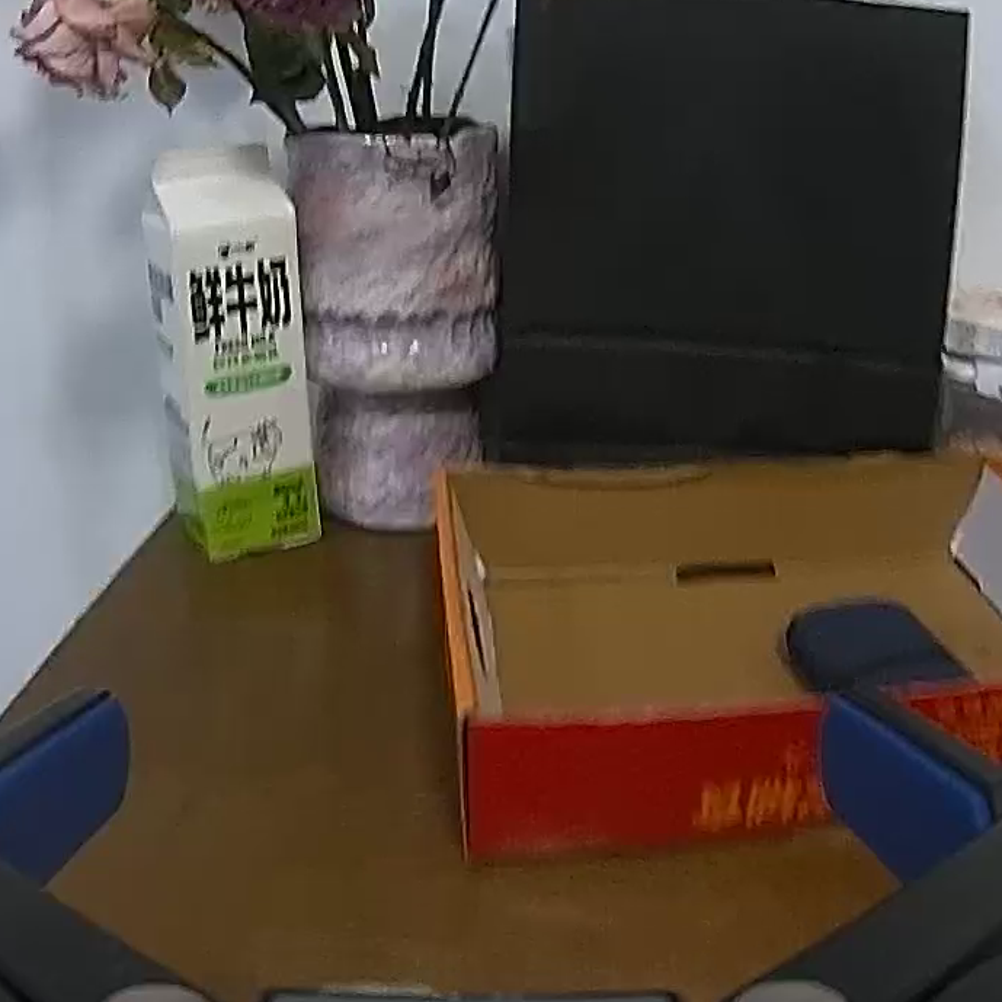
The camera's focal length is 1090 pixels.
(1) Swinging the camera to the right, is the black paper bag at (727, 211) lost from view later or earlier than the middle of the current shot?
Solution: Later.
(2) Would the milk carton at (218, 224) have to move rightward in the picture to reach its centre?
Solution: Yes.
